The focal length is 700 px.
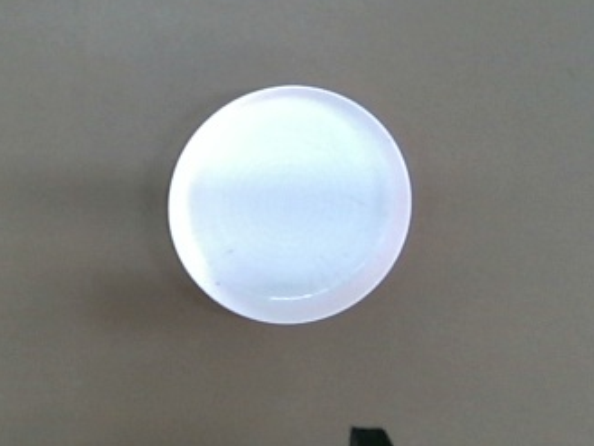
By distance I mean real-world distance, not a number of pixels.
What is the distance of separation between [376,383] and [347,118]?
0.223 meters

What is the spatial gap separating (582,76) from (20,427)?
53.1 centimetres

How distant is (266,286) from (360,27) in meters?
0.213

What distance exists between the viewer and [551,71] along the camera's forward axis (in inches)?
22.31

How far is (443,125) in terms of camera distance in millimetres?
562

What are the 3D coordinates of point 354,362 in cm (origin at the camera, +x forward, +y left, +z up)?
(59.4, -4.5, -11.4)

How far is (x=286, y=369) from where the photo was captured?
23.08 inches

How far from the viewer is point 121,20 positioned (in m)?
0.505

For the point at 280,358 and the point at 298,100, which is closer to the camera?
the point at 298,100

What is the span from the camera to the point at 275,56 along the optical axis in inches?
20.86

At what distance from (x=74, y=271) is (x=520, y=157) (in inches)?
14.33

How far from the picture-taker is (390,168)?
1.802 feet

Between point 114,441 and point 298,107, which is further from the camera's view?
point 114,441

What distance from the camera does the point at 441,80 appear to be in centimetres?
55.4

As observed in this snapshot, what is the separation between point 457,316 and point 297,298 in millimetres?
135

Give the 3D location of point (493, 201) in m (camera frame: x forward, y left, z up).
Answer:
(0.582, -0.154, 0.018)

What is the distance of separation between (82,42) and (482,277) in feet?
1.210

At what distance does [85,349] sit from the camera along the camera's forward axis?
556mm

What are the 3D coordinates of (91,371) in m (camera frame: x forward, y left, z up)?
(0.560, 0.169, -0.121)

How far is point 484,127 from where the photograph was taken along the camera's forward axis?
568 mm

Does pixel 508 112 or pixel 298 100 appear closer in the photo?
pixel 298 100
